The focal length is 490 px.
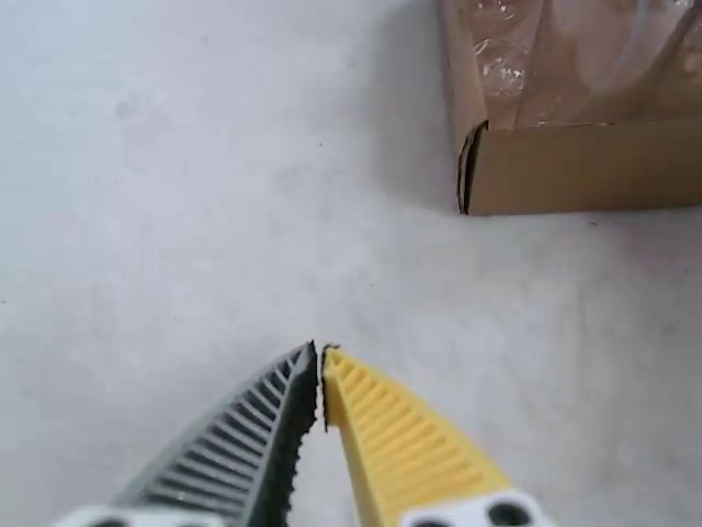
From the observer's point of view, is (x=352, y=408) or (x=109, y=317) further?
(x=109, y=317)

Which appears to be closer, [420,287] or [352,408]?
[352,408]

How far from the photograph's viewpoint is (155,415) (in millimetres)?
176

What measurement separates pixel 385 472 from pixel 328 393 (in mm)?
32

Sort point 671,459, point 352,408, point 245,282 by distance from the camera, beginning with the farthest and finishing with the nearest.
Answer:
point 245,282, point 671,459, point 352,408

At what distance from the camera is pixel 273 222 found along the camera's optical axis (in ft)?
0.694

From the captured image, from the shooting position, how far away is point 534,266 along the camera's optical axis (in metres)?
0.192

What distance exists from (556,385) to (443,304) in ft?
0.155

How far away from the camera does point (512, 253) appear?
0.195 metres

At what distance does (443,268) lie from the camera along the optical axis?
194mm

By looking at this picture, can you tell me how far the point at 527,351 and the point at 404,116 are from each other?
122 millimetres

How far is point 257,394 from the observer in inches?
4.12

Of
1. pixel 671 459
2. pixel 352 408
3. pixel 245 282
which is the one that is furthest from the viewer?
pixel 245 282

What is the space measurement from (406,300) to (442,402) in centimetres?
4.0

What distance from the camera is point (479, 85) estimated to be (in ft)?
0.559

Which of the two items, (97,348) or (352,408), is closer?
(352,408)

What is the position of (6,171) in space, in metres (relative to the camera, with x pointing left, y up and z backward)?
(0.166, 0.044, -0.238)

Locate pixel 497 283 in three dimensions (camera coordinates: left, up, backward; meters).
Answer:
(-0.056, -0.008, -0.190)

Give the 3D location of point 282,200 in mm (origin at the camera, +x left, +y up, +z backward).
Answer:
(31, 28, -216)

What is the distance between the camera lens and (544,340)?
178mm

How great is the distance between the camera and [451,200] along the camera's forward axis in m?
0.209

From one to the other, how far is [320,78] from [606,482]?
21.1 centimetres

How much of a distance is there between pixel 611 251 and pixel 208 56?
0.719 ft
